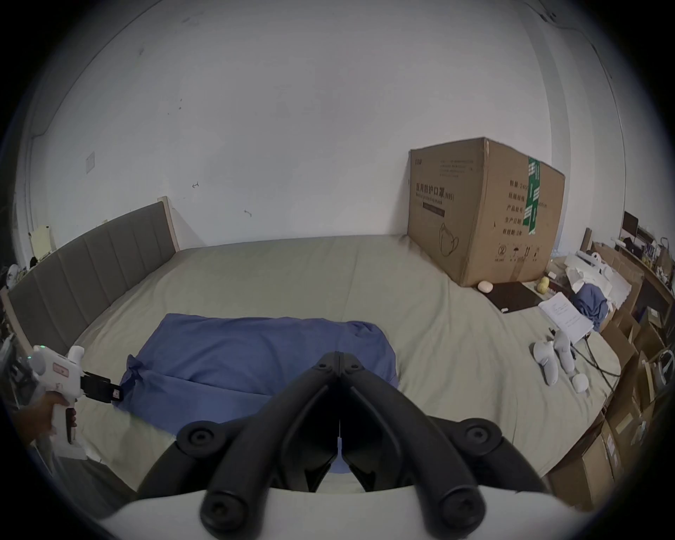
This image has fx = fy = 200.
For this image, determine the depth of pixel x=318, y=334. (in centimeters)
40.4
For this image, determine the depth of pixel x=366, y=229. (in centimeters)
113.6
For this image, determine the depth of pixel x=371, y=267. (in centimeters)
75.3
For this image, determine the depth of pixel x=210, y=241. (in centimeters)
111.1
For this image, determine the depth of pixel x=258, y=390. (in centimeters)
30.1
For this image, determine the depth of pixel x=382, y=322. (in centimeters)
47.6
Tell me the distance between the camera and pixel x=275, y=280. (in centimeters)
68.1
